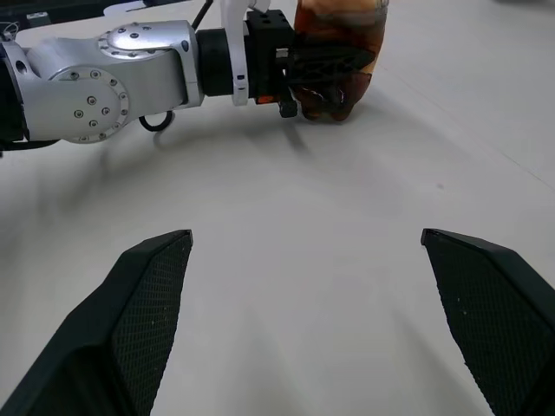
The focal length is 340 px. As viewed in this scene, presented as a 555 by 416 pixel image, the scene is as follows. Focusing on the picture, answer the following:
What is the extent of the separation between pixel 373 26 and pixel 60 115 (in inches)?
9.11

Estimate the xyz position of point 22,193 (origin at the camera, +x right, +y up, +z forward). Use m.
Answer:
(-0.204, 0.011, 0.274)

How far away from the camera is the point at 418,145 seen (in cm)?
28.4

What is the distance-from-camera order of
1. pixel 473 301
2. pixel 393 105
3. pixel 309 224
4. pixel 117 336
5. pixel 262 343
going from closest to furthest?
pixel 117 336, pixel 473 301, pixel 262 343, pixel 309 224, pixel 393 105

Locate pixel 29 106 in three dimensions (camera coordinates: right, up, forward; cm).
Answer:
(-15.4, 6.4, 21.3)

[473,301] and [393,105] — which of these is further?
[393,105]

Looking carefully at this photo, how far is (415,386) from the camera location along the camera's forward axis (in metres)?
0.15

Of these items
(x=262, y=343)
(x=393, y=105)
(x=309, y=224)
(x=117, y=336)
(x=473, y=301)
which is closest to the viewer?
(x=117, y=336)

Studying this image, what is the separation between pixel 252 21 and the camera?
0.25 meters

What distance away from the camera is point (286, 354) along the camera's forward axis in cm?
17.5

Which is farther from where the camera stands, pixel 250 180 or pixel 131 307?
pixel 250 180

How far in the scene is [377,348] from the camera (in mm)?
170

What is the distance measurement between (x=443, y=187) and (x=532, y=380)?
210 millimetres

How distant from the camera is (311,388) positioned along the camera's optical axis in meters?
0.16

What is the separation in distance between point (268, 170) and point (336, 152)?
60 millimetres

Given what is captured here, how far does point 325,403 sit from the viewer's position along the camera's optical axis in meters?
0.16

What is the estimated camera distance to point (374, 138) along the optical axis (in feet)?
0.96

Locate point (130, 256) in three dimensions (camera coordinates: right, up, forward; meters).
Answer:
(-0.032, -0.011, 0.075)

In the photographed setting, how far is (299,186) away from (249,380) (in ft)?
0.47

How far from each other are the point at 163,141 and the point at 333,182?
0.16m

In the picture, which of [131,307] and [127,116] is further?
[127,116]

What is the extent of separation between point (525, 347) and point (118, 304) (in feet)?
0.25

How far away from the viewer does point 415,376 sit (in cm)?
15.5
